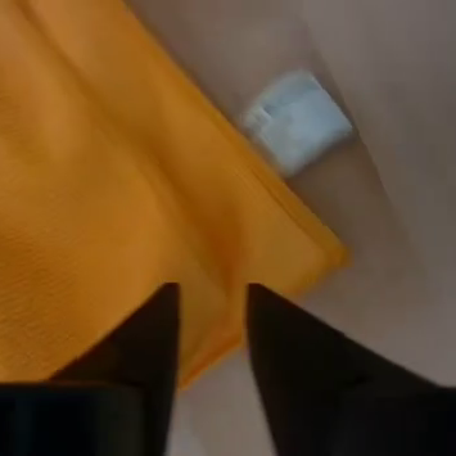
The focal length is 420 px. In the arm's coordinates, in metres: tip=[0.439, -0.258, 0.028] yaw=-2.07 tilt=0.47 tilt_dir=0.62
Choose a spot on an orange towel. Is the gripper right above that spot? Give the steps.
Orange towel: at (16, 179)
Spot straight below the gripper: (237, 293)
Gap right in the picture ≈ -0.068 m
Gap up in the picture ≈ 0.033 m
Picture right, in the arm's axes = (cos(yaw), sin(yaw)) = (cos(-2.07), sin(-2.07)) = (-0.479, -0.878)
Picture up, in the arm's axes = (-sin(yaw), cos(yaw)) = (0.878, -0.479)
Move = gap right · picture right + gap up · picture up = -0.068 · (-0.479, -0.878) + 0.033 · (0.878, -0.479) = (0.062, 0.044) m
Target = tip + move = (0.439, -0.258) + (0.062, 0.044) = (0.501, -0.214) m
Distance to move = √(0.062² + 0.044²) = 0.076 m
Lined up (within 0.02 m)? 0.076 ≥ 0.02, so no
